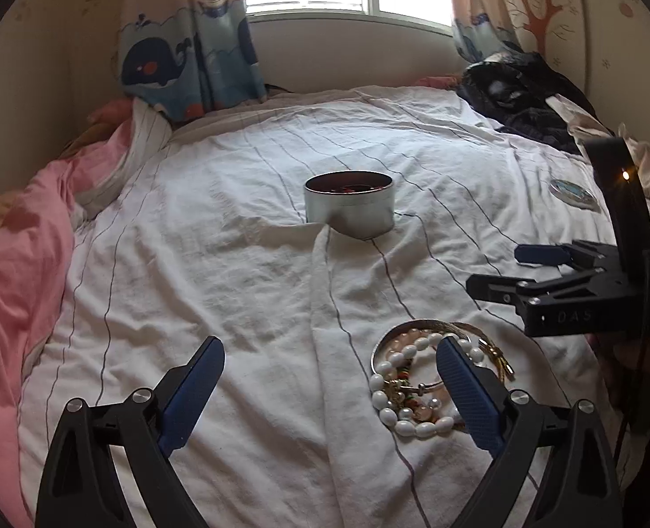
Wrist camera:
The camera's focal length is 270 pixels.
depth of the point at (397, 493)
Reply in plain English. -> 8.4 cm or so.
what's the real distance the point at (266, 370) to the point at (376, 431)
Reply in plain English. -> It's about 7.2 cm.
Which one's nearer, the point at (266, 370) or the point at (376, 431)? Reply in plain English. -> The point at (376, 431) sits closer.
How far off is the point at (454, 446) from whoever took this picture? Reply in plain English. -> 9.9 cm or so.
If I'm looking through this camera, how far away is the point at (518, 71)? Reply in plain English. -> Around 55.1 cm.
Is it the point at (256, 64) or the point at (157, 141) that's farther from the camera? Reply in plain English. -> The point at (256, 64), it's more distant.
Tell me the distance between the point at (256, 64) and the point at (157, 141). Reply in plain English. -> Best guess: 46.5 cm.
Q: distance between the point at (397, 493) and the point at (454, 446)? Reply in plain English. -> Just about 3.6 cm.
